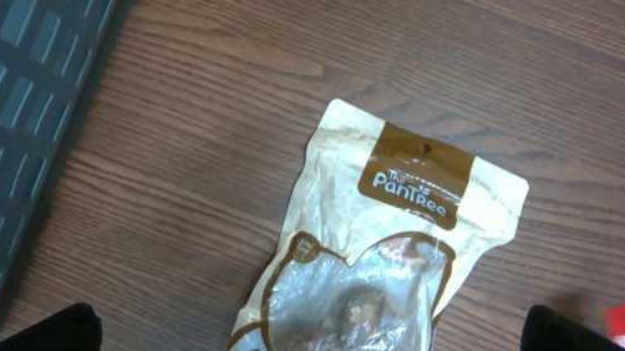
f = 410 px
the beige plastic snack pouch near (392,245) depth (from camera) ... 10.8 inches
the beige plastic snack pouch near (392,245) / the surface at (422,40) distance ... 6.3 inches
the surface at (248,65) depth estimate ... 12.0 inches
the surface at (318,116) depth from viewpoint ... 11.9 inches
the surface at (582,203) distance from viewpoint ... 12.1 inches
